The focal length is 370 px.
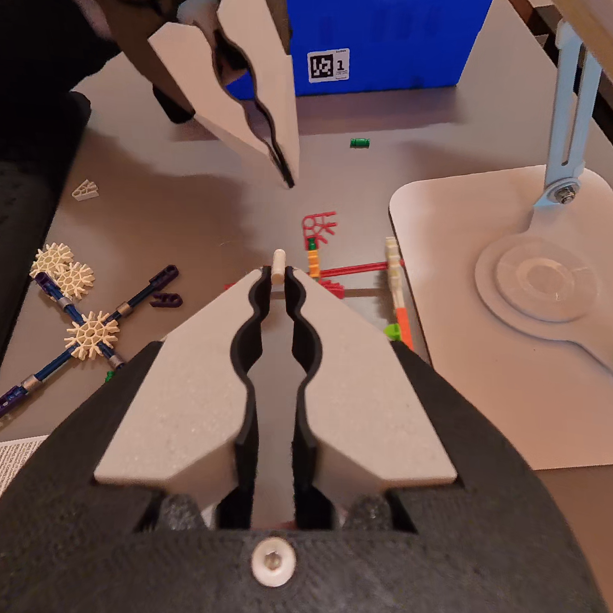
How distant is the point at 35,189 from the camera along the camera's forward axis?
1.063 ft

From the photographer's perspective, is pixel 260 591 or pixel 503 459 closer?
pixel 260 591

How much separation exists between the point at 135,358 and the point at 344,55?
380mm

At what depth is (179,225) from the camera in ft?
1.045

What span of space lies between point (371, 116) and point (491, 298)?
0.224m

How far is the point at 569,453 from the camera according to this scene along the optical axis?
0.218 meters

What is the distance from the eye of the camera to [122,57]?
465 millimetres

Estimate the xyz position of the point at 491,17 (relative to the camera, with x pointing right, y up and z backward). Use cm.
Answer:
(21.0, 33.5, -45.0)

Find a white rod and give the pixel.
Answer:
(278,258)

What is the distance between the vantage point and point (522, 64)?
1.317 feet

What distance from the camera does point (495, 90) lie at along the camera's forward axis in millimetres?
384

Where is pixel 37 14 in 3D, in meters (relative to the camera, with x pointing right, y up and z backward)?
(-0.209, 0.225, -0.269)

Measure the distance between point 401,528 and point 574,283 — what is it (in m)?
0.260

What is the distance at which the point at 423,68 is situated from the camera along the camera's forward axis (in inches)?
14.67

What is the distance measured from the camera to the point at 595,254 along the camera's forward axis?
27.8cm

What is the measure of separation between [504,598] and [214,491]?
4.7 centimetres
